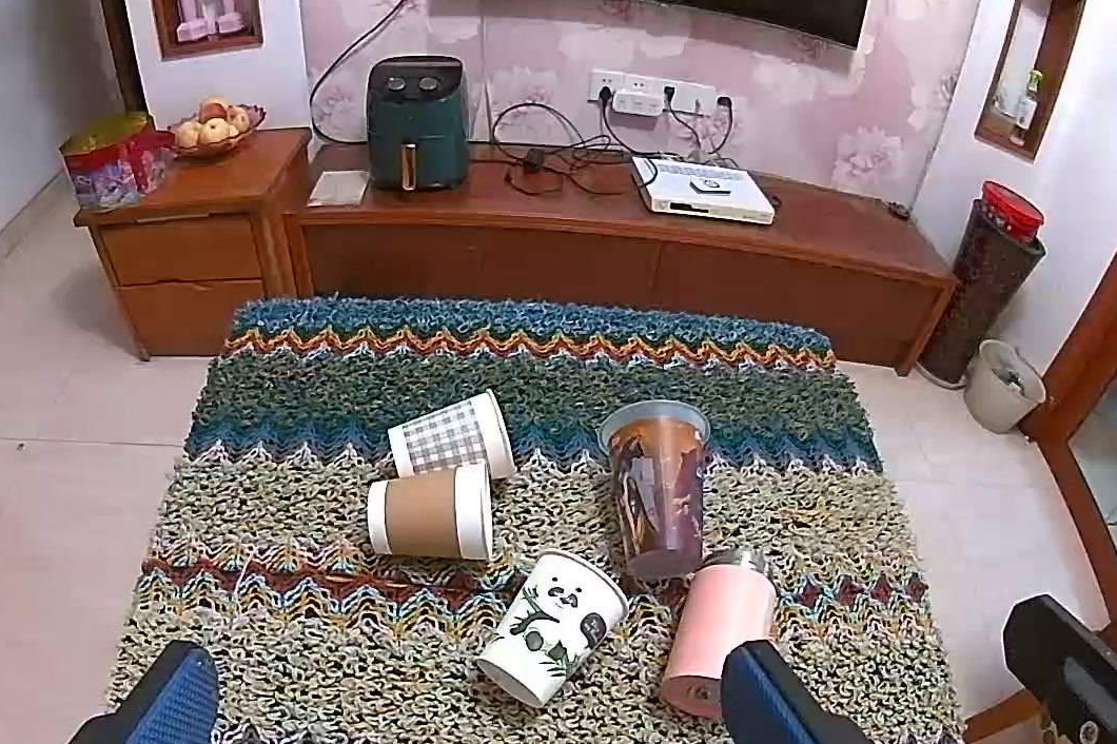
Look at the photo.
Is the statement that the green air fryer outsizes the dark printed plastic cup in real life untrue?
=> no
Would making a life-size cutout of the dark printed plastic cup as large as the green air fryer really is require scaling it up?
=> yes
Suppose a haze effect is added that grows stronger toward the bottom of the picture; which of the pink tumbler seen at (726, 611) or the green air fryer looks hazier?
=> the pink tumbler
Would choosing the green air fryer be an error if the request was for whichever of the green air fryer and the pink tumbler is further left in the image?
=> no
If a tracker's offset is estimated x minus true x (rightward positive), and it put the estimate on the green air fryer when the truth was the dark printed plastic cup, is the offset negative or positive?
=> negative
